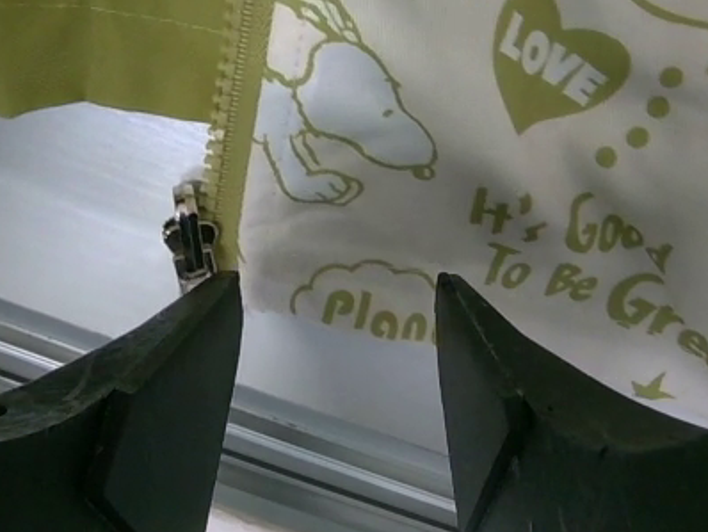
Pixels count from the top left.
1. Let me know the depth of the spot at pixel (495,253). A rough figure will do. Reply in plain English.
0.15 metres.
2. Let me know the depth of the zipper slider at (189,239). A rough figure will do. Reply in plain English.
0.16 metres.
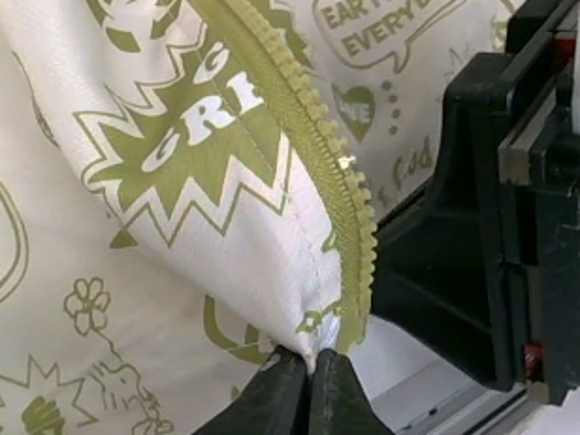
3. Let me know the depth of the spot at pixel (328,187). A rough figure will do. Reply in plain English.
0.16 metres.
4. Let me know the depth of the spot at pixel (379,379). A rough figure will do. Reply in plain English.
0.28 metres.
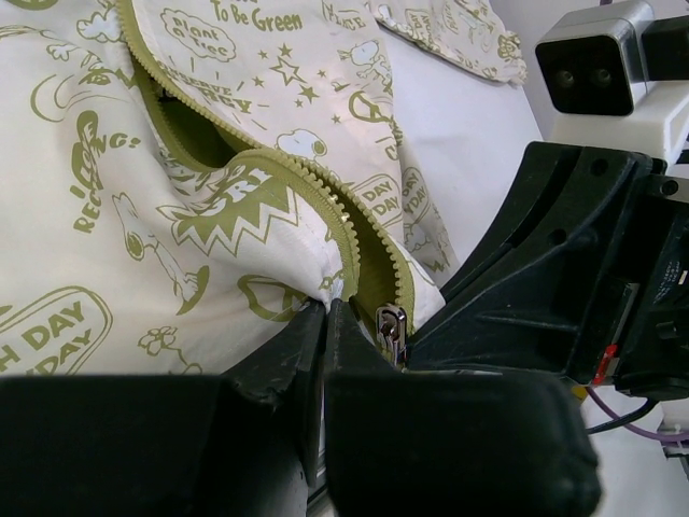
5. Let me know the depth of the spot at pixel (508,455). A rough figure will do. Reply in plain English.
0.03 metres.
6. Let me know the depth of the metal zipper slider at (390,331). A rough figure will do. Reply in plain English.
0.17 metres.
